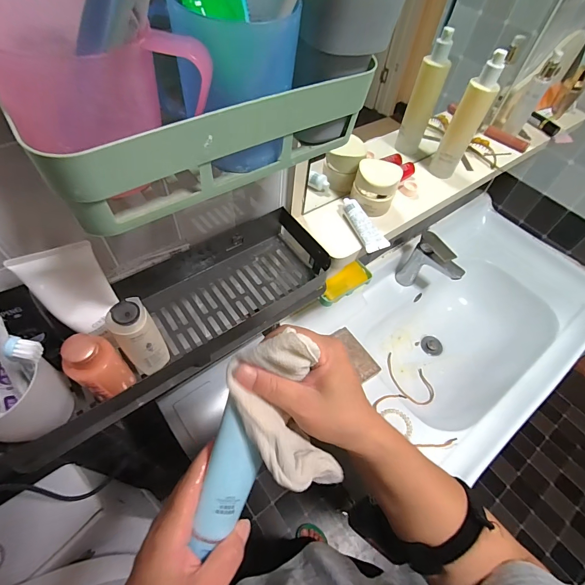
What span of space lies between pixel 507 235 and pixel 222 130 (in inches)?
42.17

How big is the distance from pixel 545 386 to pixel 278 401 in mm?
770

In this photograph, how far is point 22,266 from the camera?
27.0 centimetres

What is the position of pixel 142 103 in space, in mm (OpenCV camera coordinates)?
(-85, -108, 191)

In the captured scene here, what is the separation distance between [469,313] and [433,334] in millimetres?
119

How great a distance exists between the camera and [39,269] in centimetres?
27.7

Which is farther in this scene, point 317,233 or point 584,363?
point 584,363

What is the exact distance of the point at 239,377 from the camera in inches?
10.23

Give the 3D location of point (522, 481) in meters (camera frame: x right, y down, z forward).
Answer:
(0.912, 0.750, 1.333)

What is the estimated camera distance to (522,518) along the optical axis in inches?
48.70

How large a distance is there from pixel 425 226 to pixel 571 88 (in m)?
0.395

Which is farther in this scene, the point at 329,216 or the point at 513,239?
the point at 513,239

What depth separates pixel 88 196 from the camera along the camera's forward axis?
18.7 centimetres

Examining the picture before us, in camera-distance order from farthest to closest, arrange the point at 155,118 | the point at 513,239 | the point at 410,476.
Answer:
the point at 513,239
the point at 410,476
the point at 155,118

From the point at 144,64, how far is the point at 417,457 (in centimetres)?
35.2

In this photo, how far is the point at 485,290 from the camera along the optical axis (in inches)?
39.43

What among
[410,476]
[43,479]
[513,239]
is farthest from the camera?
[513,239]

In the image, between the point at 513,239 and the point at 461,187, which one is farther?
the point at 513,239

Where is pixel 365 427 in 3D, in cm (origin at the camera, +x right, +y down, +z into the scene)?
(5.8, 10.8, 27.0)

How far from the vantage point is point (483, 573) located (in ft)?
0.943

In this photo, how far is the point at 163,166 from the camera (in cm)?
20.4

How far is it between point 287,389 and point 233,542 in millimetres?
128

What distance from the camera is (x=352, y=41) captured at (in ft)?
0.735
